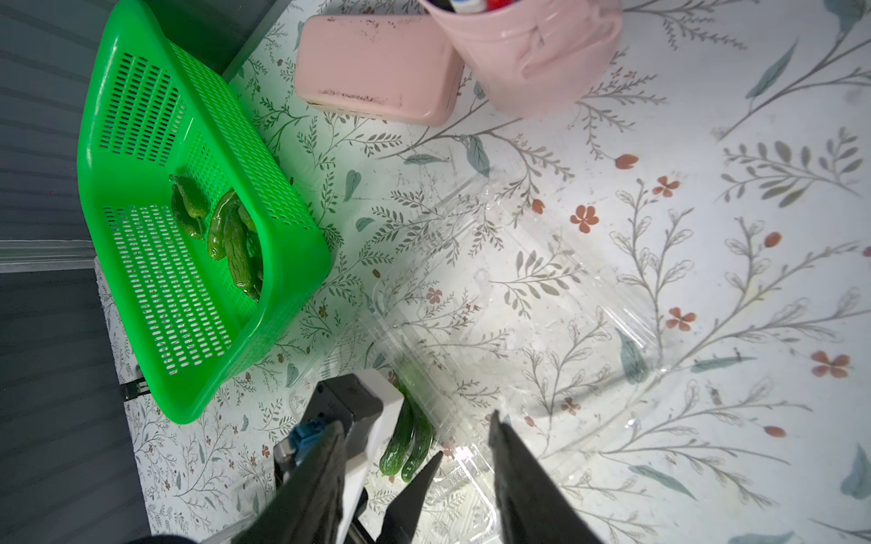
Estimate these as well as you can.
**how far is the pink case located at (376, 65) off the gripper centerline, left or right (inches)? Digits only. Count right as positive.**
-1.5

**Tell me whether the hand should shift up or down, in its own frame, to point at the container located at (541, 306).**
down

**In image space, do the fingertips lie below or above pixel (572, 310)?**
Below

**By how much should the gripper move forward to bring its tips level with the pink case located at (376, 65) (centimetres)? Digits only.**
22.7

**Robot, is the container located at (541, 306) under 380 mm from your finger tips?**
Yes

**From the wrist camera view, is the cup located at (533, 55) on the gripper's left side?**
No

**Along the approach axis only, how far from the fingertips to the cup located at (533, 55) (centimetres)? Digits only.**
11.1

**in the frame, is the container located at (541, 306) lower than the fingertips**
No

